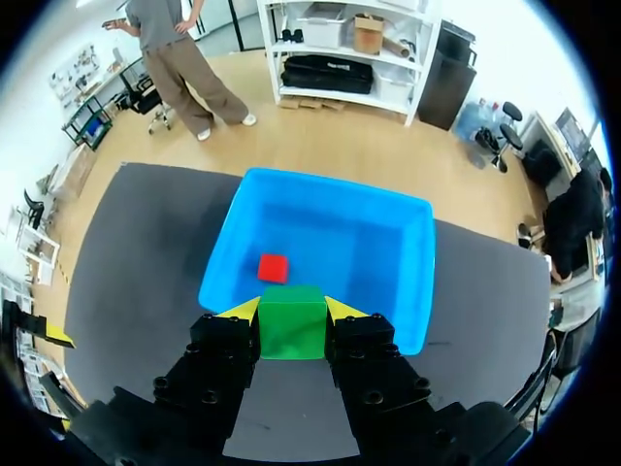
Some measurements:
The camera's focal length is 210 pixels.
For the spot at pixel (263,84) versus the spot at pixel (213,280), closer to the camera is the spot at pixel (213,280).
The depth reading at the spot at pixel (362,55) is 0.91 m.
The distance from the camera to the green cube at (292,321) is 0.09 m.
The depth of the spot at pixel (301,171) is 1.22 m.
